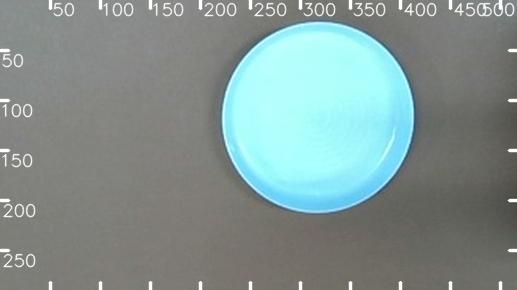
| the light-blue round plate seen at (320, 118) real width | 18.8 centimeters |
